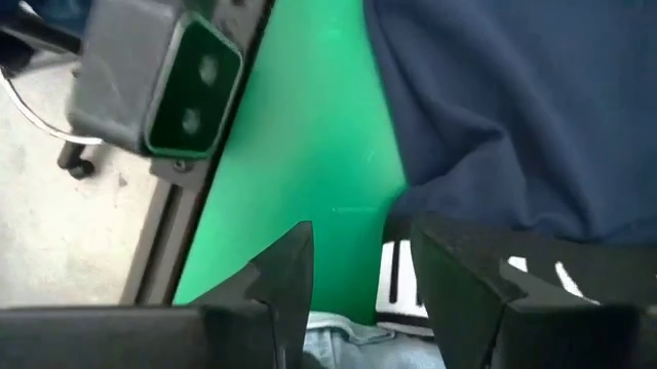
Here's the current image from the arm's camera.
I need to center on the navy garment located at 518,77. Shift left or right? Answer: The navy garment located at 518,77 lies to the gripper's right.
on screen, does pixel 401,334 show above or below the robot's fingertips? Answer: In the image, pixel 401,334 is below the robot's fingertips.
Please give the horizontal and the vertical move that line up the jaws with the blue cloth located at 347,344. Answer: The lateral and vertical move bringing the gripper in line with the blue cloth located at 347,344 is 0.3cm left and 4.5cm down.
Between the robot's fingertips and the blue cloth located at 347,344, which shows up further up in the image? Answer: In the image, the robot's fingertips appear further up.
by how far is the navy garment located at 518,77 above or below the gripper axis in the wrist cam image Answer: In the wrist view, the vertical jog that puts the tool tip in line with the navy garment located at 518,77 is 5.0cm up.
